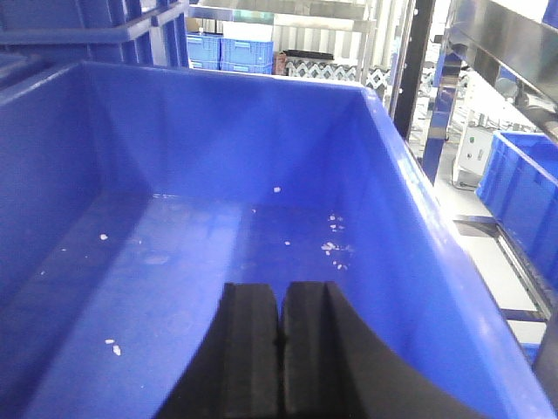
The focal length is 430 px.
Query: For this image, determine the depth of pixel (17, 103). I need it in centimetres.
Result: Depth: 37.7 cm.
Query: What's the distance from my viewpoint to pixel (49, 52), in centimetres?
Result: Close to 50.5 cm.
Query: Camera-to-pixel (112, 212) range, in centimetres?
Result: It's about 51.5 cm away.
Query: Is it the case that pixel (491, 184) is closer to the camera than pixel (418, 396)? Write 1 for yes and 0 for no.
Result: 0
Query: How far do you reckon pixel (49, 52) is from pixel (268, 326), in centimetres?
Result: Just about 52.6 cm.
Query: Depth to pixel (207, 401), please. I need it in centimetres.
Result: Roughly 7.3 cm.
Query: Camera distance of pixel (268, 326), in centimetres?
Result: Estimated at 9.3 cm.
